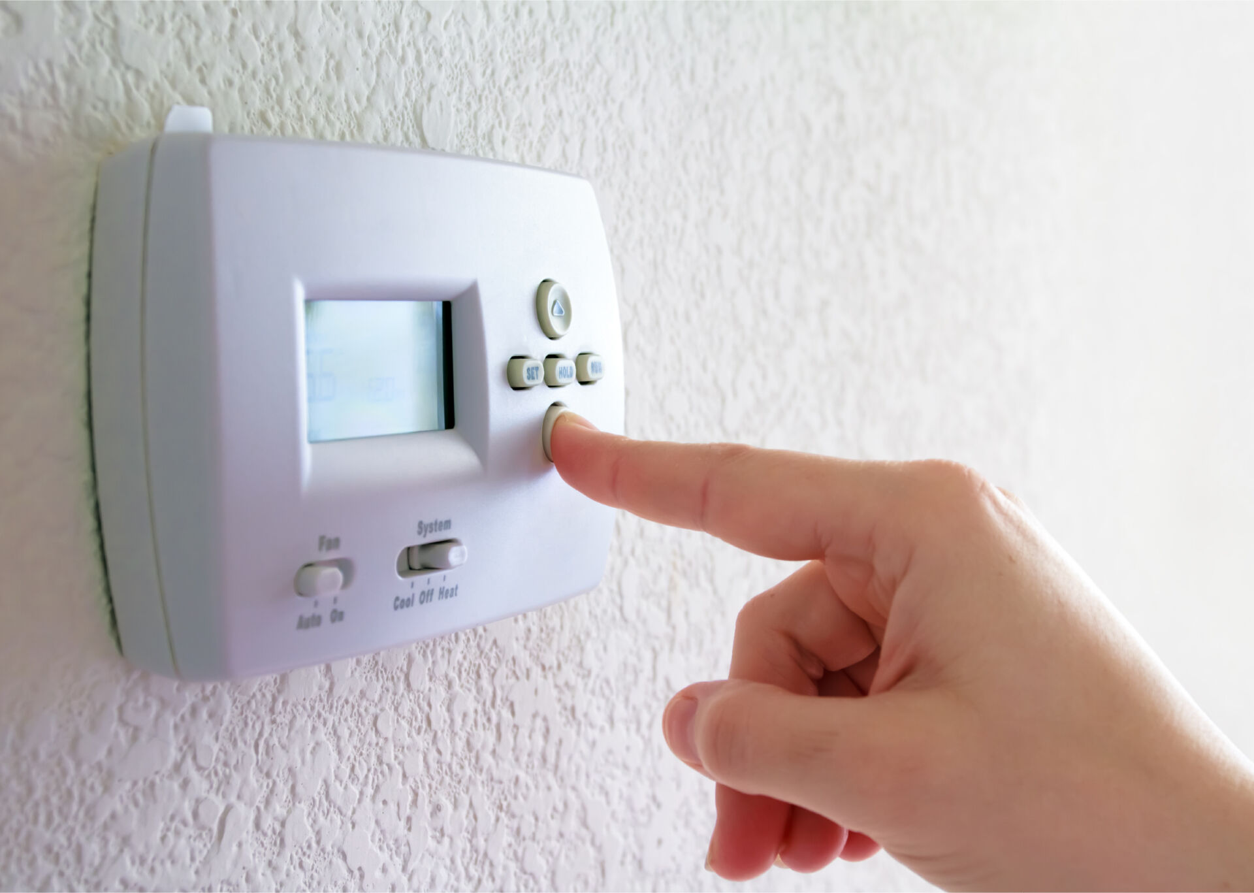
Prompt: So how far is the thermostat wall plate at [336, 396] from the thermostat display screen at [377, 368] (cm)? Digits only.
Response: 1

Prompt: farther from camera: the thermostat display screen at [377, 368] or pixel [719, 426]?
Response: pixel [719, 426]

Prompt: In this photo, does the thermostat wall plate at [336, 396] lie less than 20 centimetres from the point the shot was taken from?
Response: No

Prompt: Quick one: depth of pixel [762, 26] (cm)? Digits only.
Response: 35

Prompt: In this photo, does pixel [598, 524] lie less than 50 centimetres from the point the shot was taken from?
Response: Yes

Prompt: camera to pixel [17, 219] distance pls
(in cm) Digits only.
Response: 23

